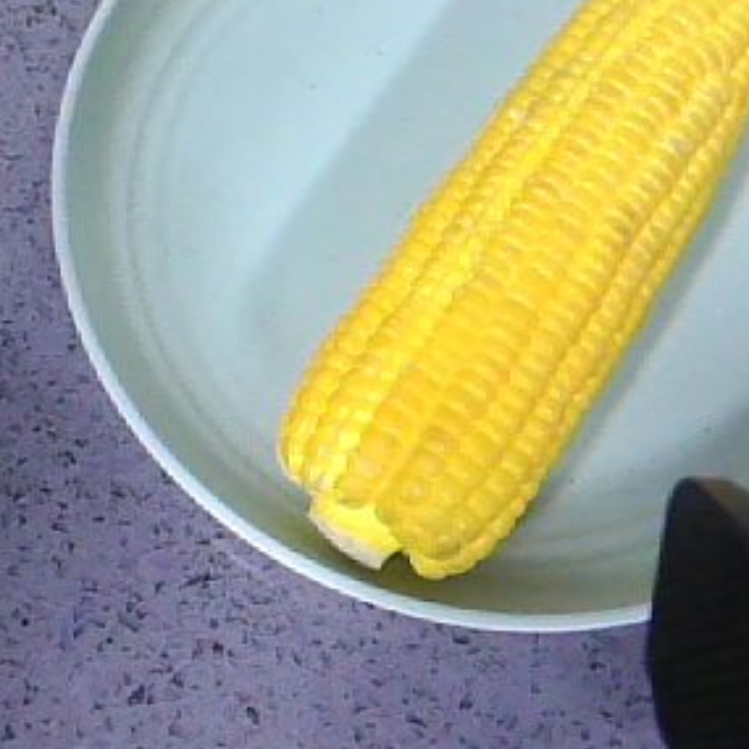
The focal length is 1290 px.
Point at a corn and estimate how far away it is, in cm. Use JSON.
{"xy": [434, 411], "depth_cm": 24.1}
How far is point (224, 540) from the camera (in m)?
0.279
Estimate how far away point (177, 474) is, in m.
0.257
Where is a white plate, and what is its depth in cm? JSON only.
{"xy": [311, 38], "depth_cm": 31.6}
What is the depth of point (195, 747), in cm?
26.4
